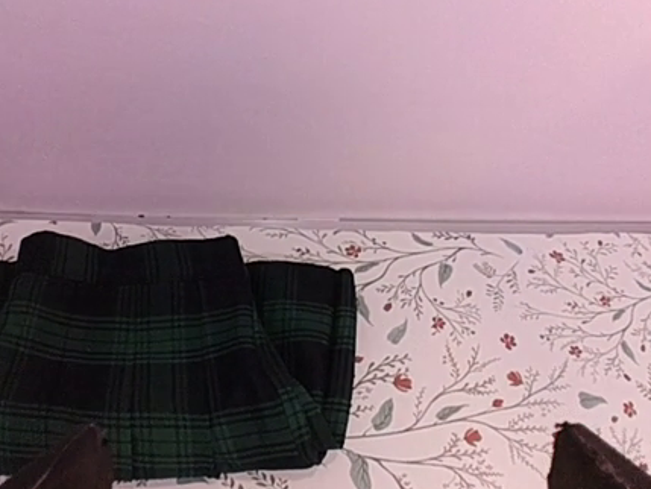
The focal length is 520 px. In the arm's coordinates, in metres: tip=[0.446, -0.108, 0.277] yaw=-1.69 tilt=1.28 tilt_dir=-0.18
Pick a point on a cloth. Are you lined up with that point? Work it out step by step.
Cloth: pixel (207, 360)
Going straight down, the gripper lands: below the image
Gap right in the image ≈ -0.048 m
Gap up in the image ≈ 0.144 m
Image right, in the arm's axes = (cos(yaw), sin(yaw)) = (cos(-1.69), sin(-1.69)) = (-0.119, -0.993)
Image up, in the arm's axes = (-sin(yaw), cos(yaw)) = (0.993, -0.119)
Move = gap right · image right + gap up · image up = -0.048 · (-0.119, -0.993) + 0.144 · (0.993, -0.119) = (0.149, 0.031) m
New position = tip + move = (0.446, -0.108) + (0.149, 0.031) = (0.595, -0.077) m
Distance to move = √(0.149² + 0.031²) = 0.152 m
Lined up (within 0.02 m)? 0.152 ≥ 0.02, so no
